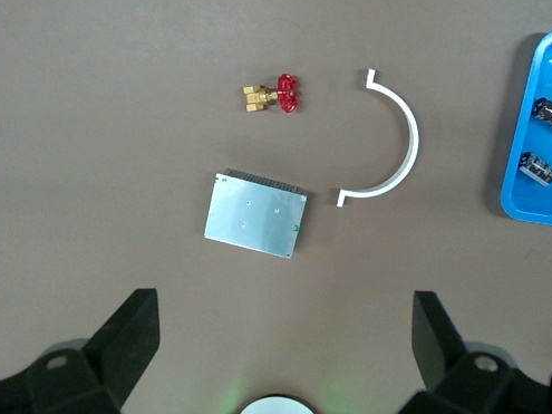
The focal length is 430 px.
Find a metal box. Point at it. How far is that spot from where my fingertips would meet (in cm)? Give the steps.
Where the fingertips would meet: at (285, 314), depth ≈ 16.4 cm
Metal box: at (255, 213), depth ≈ 60.7 cm
Ahead = object depth - fingertip depth = 60.7 - 16.4 = 44.3 cm
Right of the fingertips ≈ -6.9 cm
Down from the fingertips ≈ 2.6 cm
Distance = √(ahead² + right² + down²) = √(44.3² + (-6.9)² + 2.6²) = 44.9 cm
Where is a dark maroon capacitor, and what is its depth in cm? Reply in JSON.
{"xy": [545, 109], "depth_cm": 57.9}
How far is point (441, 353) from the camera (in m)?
0.12
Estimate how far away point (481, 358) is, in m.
0.11
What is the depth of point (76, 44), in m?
0.61
